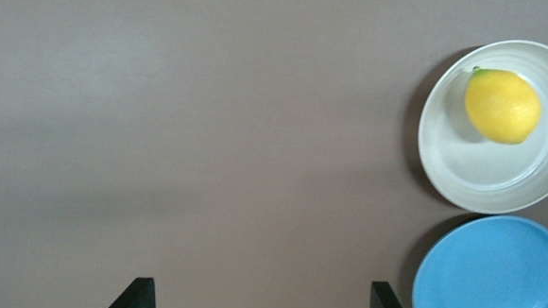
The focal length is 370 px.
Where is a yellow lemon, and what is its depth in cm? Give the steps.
Location: (501, 105)
Opposite edges: (494, 140), (511, 72)
Apparent size = √((511 − 494)² + (140 − 72)²) = 70 px
Actual size ≈ 7.0 cm
Distance = focal length × actual size ÷ apparent size = 370 × 7.0 ÷ 70 = 37.0 cm
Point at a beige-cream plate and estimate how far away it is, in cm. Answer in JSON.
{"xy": [491, 187], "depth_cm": 41.3}
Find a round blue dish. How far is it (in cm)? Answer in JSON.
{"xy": [491, 283], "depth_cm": 44.1}
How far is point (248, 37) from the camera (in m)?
0.391
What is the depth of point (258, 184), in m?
0.422
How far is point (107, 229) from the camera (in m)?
0.429
